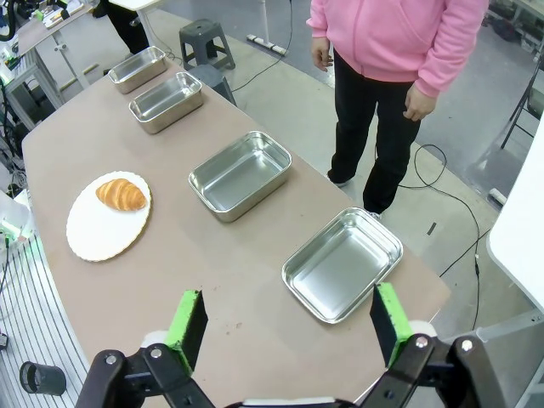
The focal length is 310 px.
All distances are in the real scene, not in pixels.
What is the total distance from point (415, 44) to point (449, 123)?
149.2 centimetres

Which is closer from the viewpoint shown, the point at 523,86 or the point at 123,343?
the point at 123,343

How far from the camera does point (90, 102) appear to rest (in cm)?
84.3

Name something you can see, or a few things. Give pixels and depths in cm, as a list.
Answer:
- grey stool (201, 38): 195.2 cm
- bare polished floor (272, 85): 219.6 cm

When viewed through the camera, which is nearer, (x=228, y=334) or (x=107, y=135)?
(x=228, y=334)

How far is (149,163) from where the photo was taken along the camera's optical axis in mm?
678

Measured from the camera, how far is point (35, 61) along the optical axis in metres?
1.170

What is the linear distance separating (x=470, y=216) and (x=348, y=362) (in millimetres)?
1460

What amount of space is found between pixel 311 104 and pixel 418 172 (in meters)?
0.873

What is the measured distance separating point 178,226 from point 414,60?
72.3 centimetres

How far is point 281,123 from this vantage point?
197.3 centimetres

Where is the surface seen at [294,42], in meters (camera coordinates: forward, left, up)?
(2.478, -0.199, 1.516)

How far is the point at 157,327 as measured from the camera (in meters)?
0.488

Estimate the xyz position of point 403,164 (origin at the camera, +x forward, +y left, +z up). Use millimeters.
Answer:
(1170, -536, 188)

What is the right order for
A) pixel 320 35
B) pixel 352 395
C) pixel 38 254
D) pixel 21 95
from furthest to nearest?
pixel 21 95
pixel 320 35
pixel 38 254
pixel 352 395

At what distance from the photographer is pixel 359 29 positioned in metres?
0.686

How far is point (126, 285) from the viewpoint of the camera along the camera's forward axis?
20.93 inches

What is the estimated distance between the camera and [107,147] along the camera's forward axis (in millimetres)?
723
